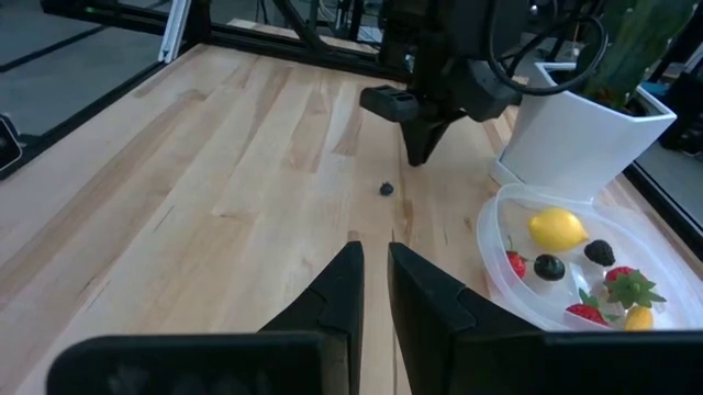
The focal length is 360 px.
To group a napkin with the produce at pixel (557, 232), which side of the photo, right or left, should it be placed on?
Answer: right
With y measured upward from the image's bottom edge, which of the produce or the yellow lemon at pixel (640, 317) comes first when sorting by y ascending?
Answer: the yellow lemon
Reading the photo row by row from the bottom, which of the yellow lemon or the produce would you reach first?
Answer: the yellow lemon
